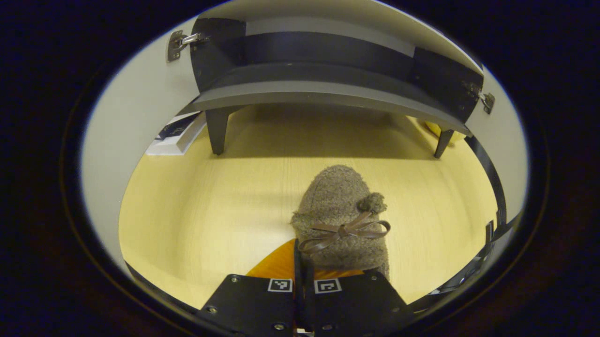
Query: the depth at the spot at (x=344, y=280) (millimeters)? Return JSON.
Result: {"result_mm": 62}
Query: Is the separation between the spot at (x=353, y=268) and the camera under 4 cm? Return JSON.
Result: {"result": false}
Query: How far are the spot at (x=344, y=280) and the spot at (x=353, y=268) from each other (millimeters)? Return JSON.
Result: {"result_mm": 24}
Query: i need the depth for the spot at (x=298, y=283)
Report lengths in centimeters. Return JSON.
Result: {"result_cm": 6.4}
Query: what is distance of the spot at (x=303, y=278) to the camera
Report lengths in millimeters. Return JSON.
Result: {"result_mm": 71}
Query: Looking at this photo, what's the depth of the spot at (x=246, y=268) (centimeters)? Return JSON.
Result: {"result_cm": 14.3}
